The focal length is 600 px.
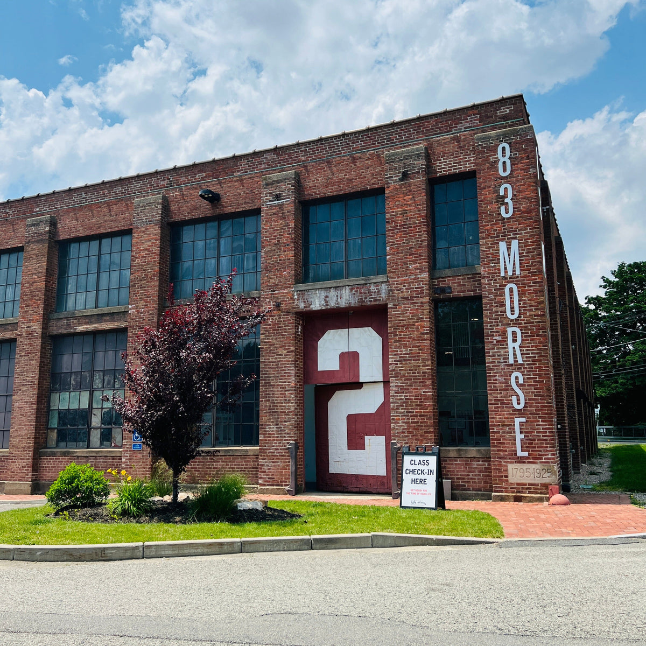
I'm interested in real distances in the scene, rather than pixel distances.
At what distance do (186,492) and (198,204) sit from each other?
25.2ft

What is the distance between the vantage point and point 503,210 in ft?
43.2

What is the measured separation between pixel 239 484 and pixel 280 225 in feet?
22.5

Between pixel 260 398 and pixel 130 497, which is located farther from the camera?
pixel 260 398

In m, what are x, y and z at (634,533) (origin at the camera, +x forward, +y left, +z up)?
(8.81, -4.58, -3.09)

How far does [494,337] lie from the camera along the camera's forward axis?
1286 cm

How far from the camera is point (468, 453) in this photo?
508 inches

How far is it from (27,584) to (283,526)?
151 inches

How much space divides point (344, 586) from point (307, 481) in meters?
10.00

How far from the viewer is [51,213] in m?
18.6

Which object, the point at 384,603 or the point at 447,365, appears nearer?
the point at 384,603

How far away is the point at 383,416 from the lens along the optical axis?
14.2m

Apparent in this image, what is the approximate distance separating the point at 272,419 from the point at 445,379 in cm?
426

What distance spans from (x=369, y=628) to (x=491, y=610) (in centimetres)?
119

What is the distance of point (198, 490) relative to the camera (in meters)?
13.1

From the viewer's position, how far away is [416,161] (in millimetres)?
14094

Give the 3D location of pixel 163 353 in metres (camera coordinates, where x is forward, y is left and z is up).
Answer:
(11.05, 2.93, -0.57)

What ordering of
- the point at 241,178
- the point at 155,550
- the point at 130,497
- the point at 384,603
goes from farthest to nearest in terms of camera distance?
the point at 241,178
the point at 130,497
the point at 155,550
the point at 384,603

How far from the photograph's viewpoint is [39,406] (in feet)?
57.0

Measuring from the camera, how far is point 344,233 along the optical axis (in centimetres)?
1516

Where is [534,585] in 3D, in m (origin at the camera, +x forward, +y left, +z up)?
(6.14, -2.16, -2.69)

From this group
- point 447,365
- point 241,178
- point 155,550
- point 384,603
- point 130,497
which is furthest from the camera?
point 241,178

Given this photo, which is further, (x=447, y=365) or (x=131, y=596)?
(x=447, y=365)
